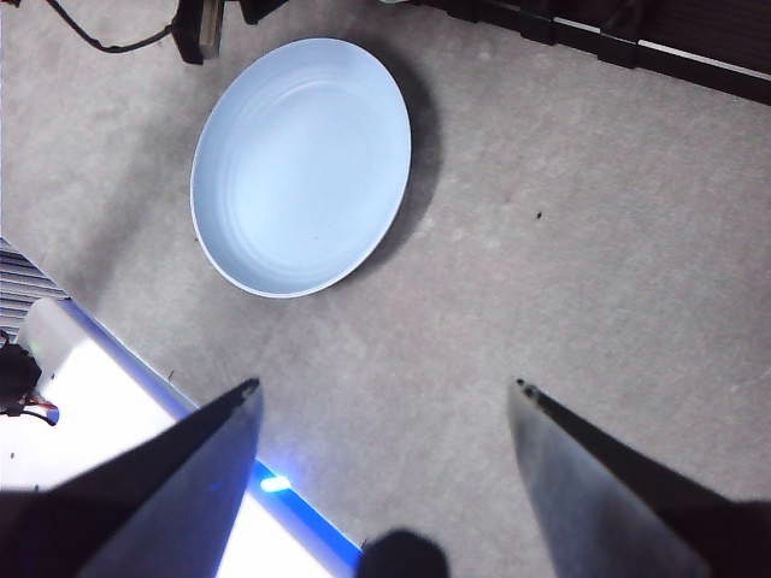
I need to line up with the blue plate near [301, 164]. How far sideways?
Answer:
74 mm left
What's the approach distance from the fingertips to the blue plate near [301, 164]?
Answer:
325 mm
